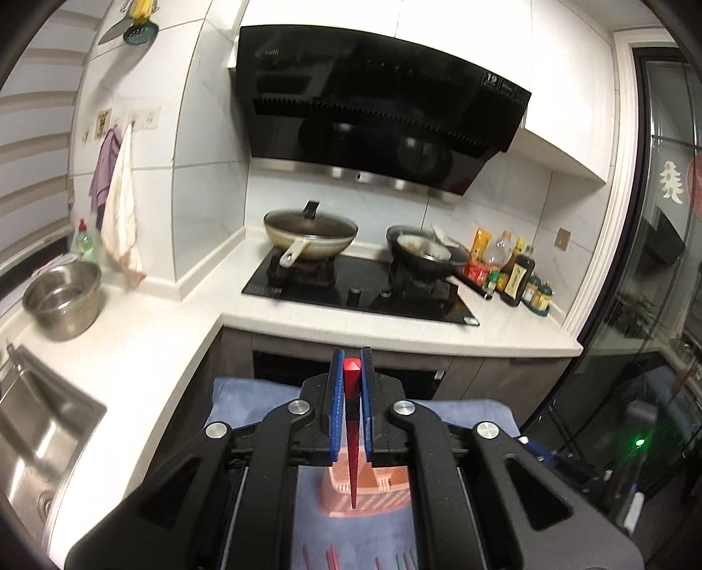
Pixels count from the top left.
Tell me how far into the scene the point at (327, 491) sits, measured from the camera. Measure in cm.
28.8 centimetres from the camera.
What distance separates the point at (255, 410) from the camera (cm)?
Maybe 47.2 centimetres.
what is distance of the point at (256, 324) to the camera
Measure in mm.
Approximately 663 millimetres.
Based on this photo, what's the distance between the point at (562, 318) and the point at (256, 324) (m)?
Just about 1.223 metres.
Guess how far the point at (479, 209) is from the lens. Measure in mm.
I'd estimate 1140 millimetres.
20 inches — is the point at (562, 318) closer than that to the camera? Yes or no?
No.
